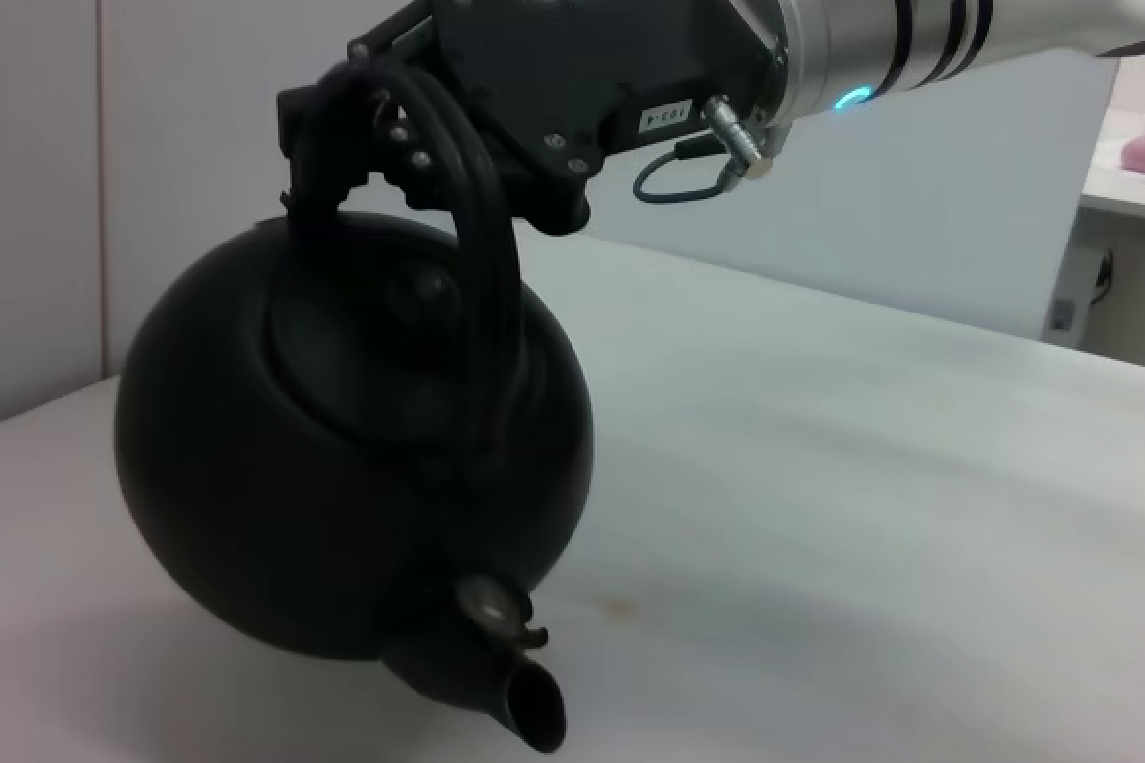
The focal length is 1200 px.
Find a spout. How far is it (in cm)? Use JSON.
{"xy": [444, 661], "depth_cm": 28.0}
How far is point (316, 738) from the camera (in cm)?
34.4
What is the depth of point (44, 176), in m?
0.49
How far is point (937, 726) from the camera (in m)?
0.39
